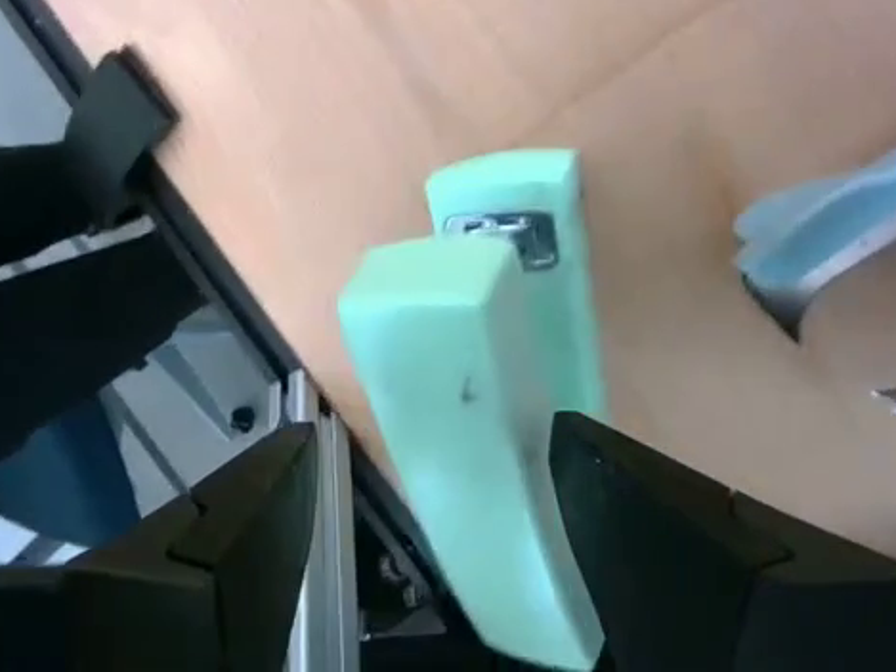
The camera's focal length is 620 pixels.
After a horizontal flip of this frame, like a selfie preview, where would the blue-grey stapler remover at (868,233) appear: right or left? Answer: left
Which direction word would mislead someone about where the mint-green stapler at (495,405) is relative to the blue-grey stapler remover at (868,233), right or left? Answer: right
With a barrier placed midway between the black frame rail at (58,54) and the mint-green stapler at (495,405), which side of it in the image, left or right, would the arm reach to grab the mint-green stapler at (495,405)? Answer: right
Which of the blue-grey stapler remover at (868,233) or the black frame rail at (58,54) could a straight wire from the camera reach using the shorter length? Answer: the blue-grey stapler remover
With one ping from a sonar on the camera, would it pick up the echo off the black frame rail at (58,54) after the one off the blue-grey stapler remover at (868,233)? Answer: yes
If an object at the centre and the black frame rail at (58,54) were listed from left to right, would the black frame rail at (58,54) be listed before or after the centre object? Answer: before
